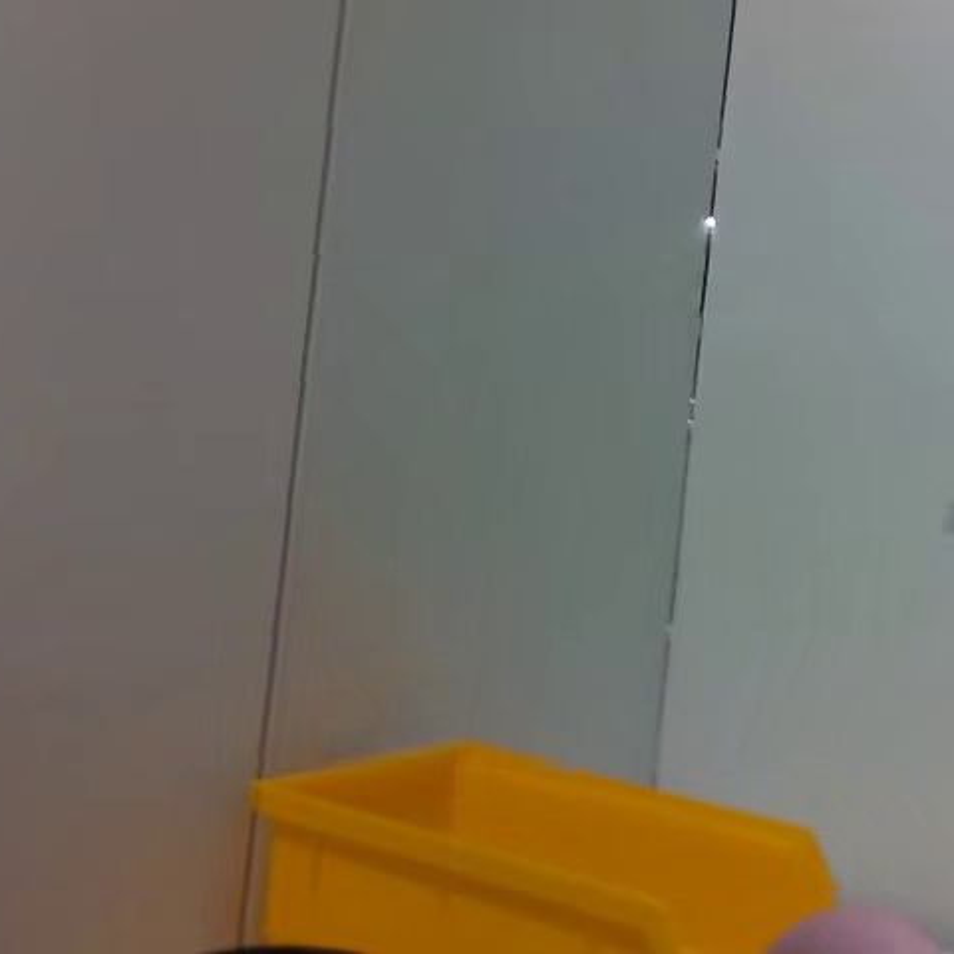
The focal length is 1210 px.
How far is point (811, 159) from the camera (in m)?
0.849
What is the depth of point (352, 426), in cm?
54.9
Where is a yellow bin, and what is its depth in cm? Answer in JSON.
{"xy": [450, 849], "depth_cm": 43.2}
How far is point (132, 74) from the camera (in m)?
0.433
